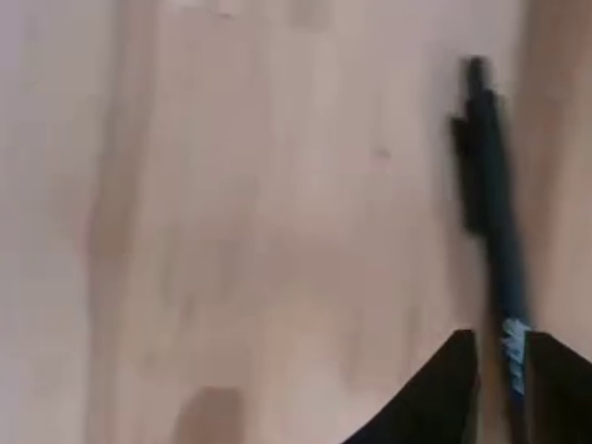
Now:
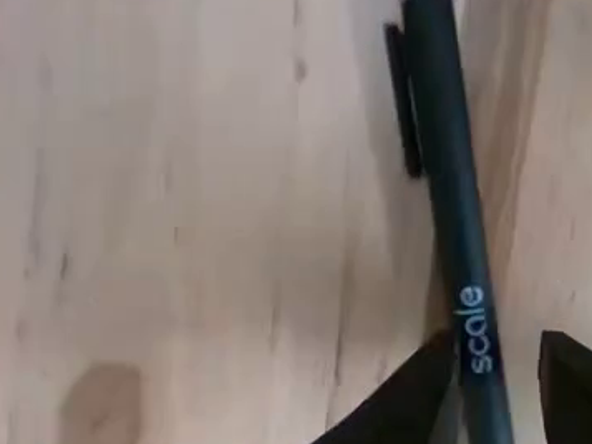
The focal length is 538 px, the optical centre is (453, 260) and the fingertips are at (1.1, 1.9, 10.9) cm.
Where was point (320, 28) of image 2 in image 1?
[398, 120]
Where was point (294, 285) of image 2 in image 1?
[370, 328]
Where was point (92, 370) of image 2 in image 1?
[202, 392]
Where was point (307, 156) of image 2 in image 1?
[385, 221]
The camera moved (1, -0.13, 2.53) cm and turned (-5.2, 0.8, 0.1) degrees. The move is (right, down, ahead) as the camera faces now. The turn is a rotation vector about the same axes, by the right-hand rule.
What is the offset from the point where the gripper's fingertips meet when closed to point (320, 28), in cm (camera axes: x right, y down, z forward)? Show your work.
Same point in image 1: (398, 120)
Lens distortion: small
Without the rotation = (398, 120) rotated by (5.2, -0.8, -0.1) degrees = (388, 66)
Parallax in x = 388 - 320 = 68 px
Pixels from centre = 388 - 453 = -65 px
Depth = (focal length * move right - pixels from centre * move ahead) / parallax = (538 * 1 - (-65) * 2.53) / 68 = (538 - (-164.45)) / 68 = 702.45 / 68 = 10.3 cm
Right of the camera = (x - centre x) * depth / focal length = (320 - 453) * 10.3 / 538 = -2.5 cm
Down from the camera = (y - centre y) * depth / focal length = (28 - 260) * 10.3 / 538 = -4.4 cm
Offset = (right, down, depth) - fingertips = (-2.5, -4.4, 10.3) - (1.1, 1.9, 10.9) = (-3.6, -6.3, -0.6) cm
Between the fingers? no
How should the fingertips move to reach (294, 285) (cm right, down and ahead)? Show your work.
Same point in image 1: (370, 328)
Lens distortion: small
Without the rotation = (370, 328) rotated by (5.2, -0.8, -0.1) degrees = (363, 279)
Parallax in x = 363 - 294 = 69 px
Pixels from centre = 363 - 453 = -90 px
Depth = (focal length * move right - pixels from centre * move ahead) / parallax = (538 * 1 - (-90) * 2.53) / 69 = (538 - (-227.7)) / 69 = 765.7 / 69 = 11.1 cm
Right of the camera = (x - centre x) * depth / focal length = (294 - 453) * 11.1 / 538 = -3.3 cm
Down from the camera = (y - centre y) * depth / focal length = (285 - 260) * 11.1 / 538 = 0.5 cm
Offset = (right, down, depth) - fingertips = (-3.3, 0.5, 11.1) - (1.1, 1.9, 10.9) = (-4.4, -1.4, 0.2) cm
Between the fingers? maybe
